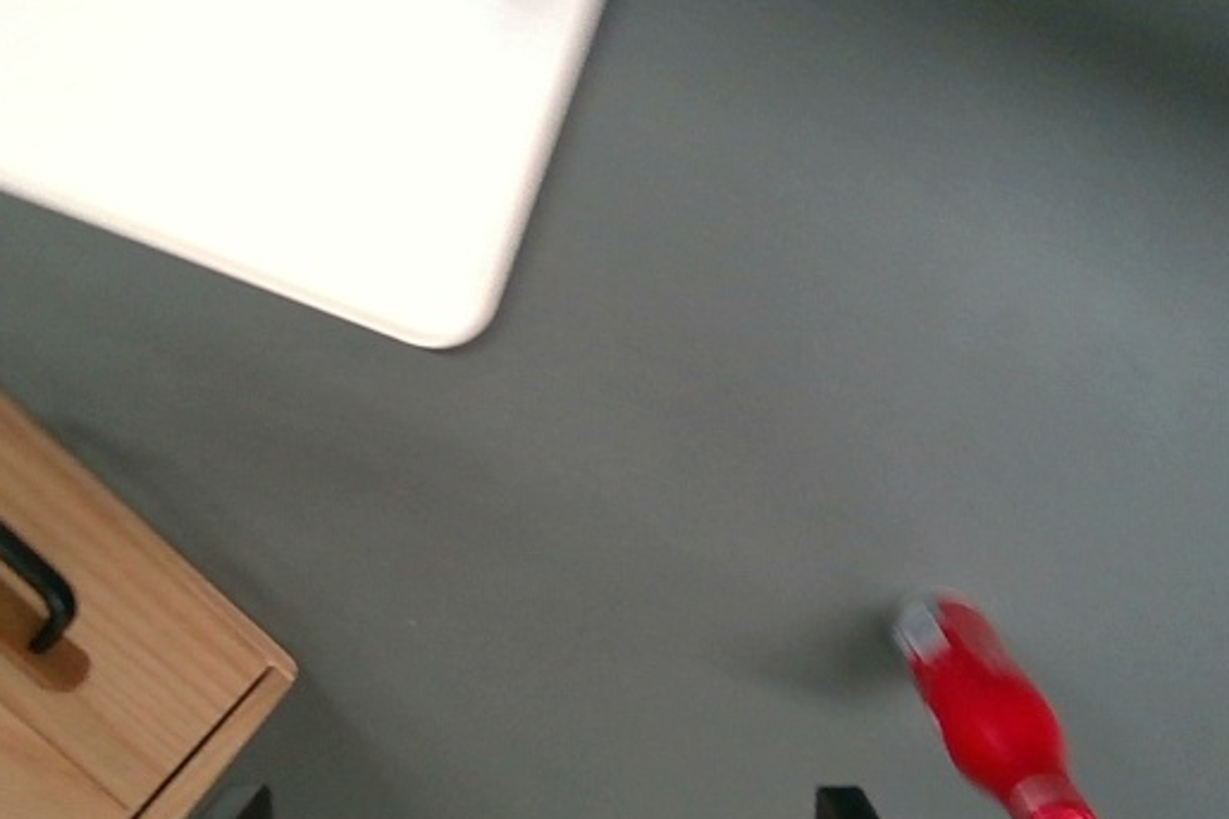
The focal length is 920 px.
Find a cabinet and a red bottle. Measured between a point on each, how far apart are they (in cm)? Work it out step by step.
Cabinet: at (34, 729), depth ≈ 39.5 cm
Red bottle: at (991, 729), depth ≈ 40.5 cm
Difference in the image plane ≈ 41.8 cm
Depth difference = 40.5 - 39.5 = 1.0 cm
Distance = √(difference in the image plane² + depth difference²) = √(41.8² + 1.0²) = 41.8 cm
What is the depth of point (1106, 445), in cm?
49.4
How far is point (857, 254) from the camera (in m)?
0.474
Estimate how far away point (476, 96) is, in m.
0.462
